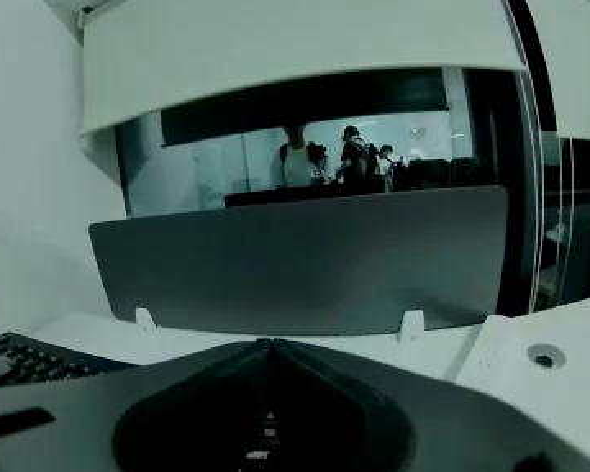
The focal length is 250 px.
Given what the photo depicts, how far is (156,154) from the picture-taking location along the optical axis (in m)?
1.077

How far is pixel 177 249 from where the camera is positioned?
0.423m

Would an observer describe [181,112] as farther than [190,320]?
Yes

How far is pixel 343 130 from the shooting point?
37.63 inches

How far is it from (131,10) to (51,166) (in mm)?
544

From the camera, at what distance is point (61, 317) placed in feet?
1.727

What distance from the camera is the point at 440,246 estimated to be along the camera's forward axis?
36.4 centimetres

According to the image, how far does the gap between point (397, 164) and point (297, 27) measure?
0.666 m

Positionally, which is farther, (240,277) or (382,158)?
(382,158)

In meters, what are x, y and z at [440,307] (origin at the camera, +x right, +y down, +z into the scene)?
(0.249, 0.123, 0.394)

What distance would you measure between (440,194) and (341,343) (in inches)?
11.60

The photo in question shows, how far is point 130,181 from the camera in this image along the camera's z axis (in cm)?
90.3

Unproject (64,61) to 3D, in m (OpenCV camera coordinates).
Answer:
(-0.760, -0.579, 0.509)

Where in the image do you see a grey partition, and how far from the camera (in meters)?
(300,253), 0.394 meters

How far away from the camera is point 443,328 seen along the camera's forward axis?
0.415m

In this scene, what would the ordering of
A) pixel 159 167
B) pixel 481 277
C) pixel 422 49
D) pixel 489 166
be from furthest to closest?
pixel 159 167 > pixel 489 166 > pixel 422 49 > pixel 481 277

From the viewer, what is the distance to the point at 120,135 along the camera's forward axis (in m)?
0.832

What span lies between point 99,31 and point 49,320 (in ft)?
3.023

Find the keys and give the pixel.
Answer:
(31, 361)
